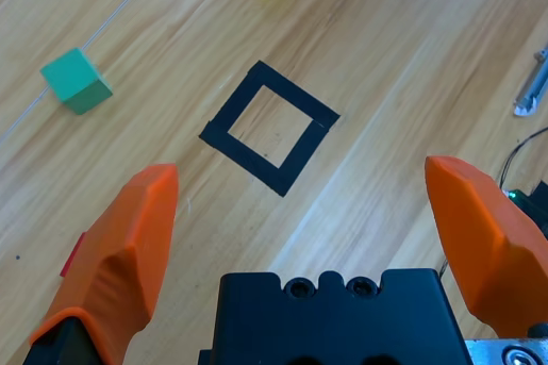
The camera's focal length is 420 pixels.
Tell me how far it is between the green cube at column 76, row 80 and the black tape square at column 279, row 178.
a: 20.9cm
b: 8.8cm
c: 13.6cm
a
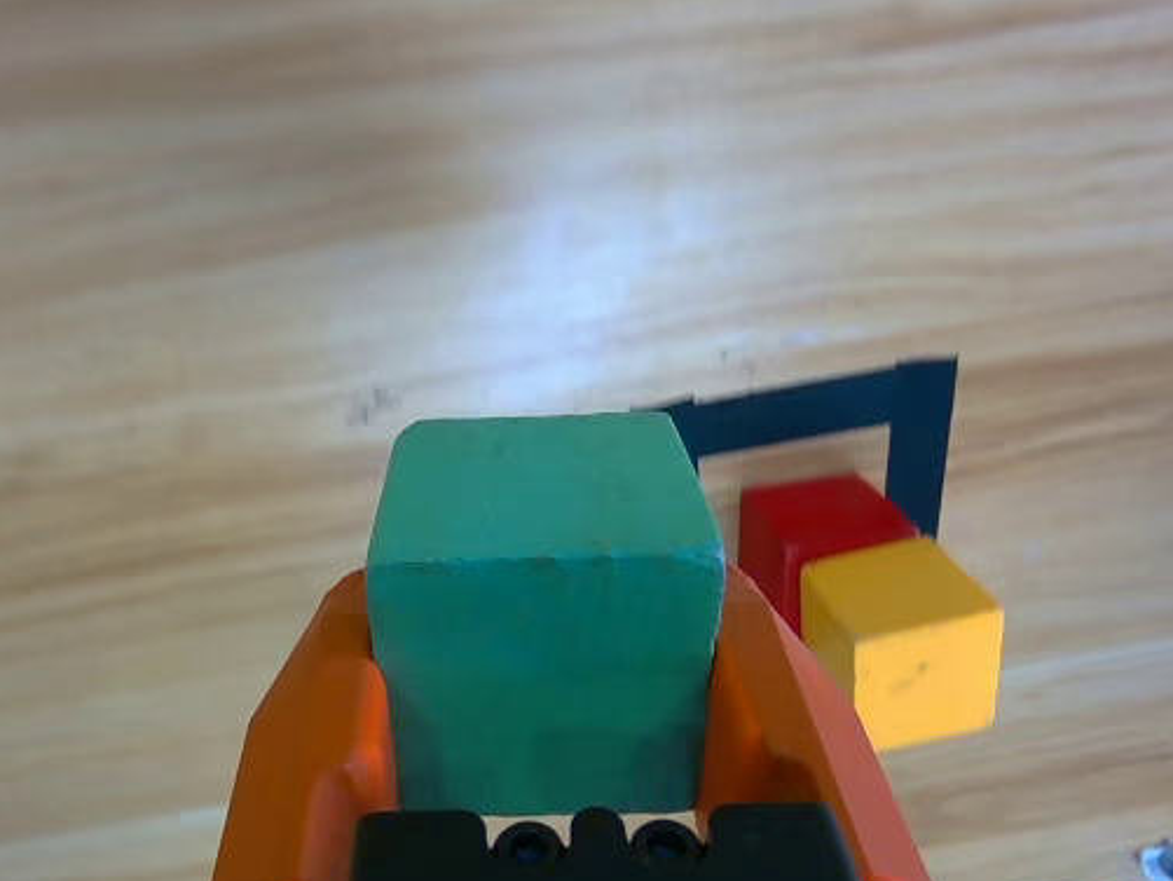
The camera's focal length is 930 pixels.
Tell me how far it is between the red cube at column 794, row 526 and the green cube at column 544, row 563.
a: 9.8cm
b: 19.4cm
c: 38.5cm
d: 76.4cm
b
